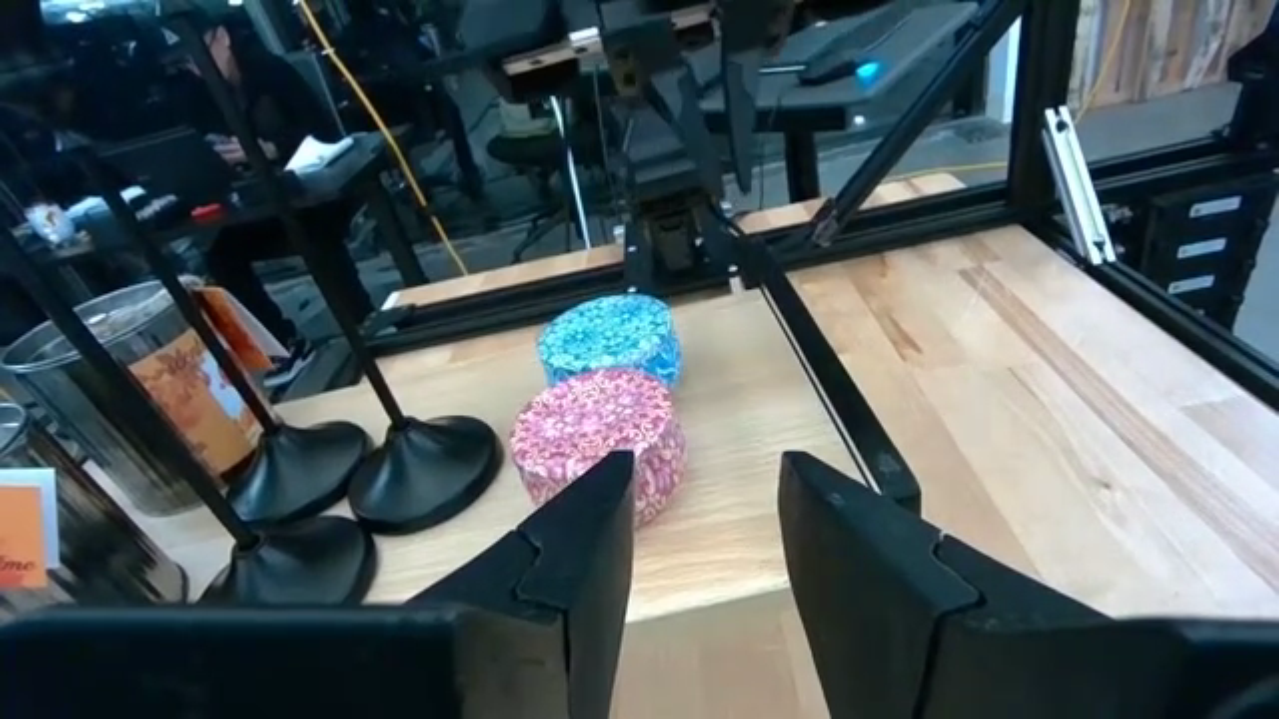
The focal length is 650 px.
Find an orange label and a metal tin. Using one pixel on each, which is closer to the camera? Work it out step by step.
Orange label: at (192, 392), depth ≈ 30.1 cm
Metal tin: at (116, 570), depth ≈ 23.4 cm
Comparison: 23.4 < 30.1
Closer to the camera: metal tin
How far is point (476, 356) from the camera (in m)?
0.691
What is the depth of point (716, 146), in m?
0.291
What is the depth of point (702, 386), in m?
0.312
